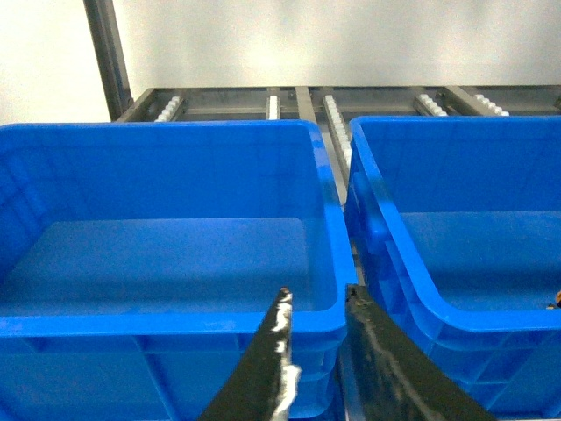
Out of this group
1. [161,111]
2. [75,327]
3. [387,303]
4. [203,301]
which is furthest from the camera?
[161,111]

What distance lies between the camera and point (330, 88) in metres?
1.077

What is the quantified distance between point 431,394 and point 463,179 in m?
0.529

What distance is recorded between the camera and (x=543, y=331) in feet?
0.752

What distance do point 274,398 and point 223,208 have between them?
0.490m

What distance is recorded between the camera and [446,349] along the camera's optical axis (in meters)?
0.244

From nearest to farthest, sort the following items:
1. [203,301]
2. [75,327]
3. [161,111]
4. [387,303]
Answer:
[75,327] < [387,303] < [203,301] < [161,111]

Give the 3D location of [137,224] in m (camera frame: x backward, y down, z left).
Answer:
(-0.543, 0.009, 0.233)

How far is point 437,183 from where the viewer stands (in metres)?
0.529

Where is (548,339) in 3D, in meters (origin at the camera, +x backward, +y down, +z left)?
(-0.233, 0.080, -0.172)

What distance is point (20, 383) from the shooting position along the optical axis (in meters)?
0.256

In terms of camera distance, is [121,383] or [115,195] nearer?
[121,383]

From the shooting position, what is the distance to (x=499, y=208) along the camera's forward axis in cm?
56.7

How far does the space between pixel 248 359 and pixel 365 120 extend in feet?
1.423

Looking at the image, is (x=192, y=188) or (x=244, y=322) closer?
(x=244, y=322)

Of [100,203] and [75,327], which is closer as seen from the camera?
[75,327]

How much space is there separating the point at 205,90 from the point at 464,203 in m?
0.808

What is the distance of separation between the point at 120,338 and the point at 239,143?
0.312 meters

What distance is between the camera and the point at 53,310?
428 millimetres

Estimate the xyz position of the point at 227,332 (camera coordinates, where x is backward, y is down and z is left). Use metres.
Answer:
(-0.212, 0.068, 0.037)

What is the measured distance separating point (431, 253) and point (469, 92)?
0.820 m

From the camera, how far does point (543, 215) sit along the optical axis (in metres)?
0.564

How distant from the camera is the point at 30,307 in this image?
0.430m
